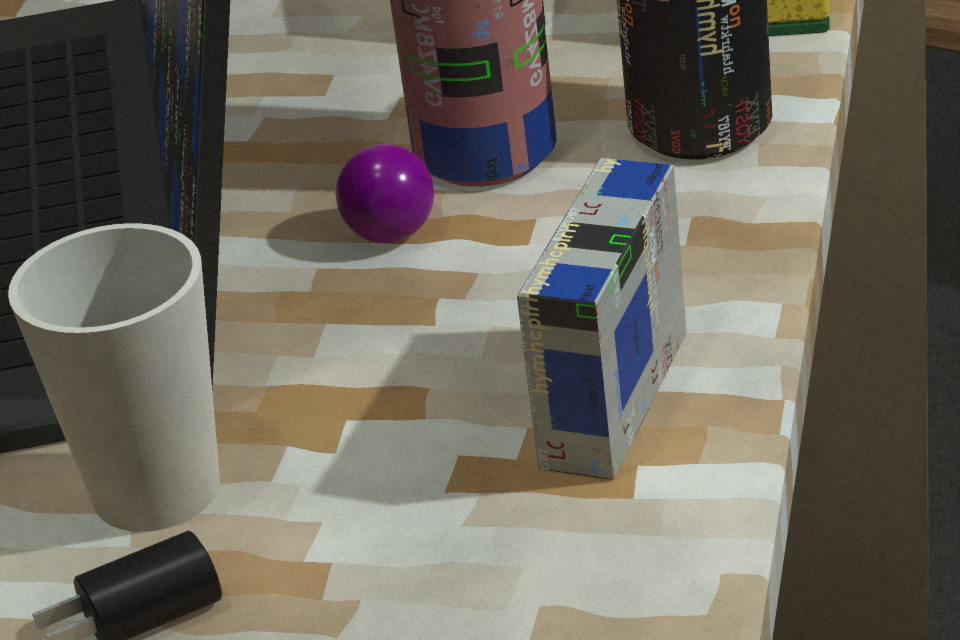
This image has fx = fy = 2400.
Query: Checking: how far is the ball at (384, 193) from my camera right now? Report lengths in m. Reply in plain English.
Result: 0.949 metres from the camera.
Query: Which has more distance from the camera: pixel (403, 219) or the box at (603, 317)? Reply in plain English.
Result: Pixel (403, 219) lies farther out.
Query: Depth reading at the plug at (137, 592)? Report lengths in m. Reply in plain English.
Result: I'd say 0.783 metres.
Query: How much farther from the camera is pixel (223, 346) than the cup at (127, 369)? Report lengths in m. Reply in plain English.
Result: Roughly 0.137 metres.
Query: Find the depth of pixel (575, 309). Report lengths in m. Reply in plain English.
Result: About 0.795 metres from the camera.
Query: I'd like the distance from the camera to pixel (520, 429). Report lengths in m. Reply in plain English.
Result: Around 0.864 metres.
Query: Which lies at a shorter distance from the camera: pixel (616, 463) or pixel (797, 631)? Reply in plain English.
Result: pixel (616, 463)
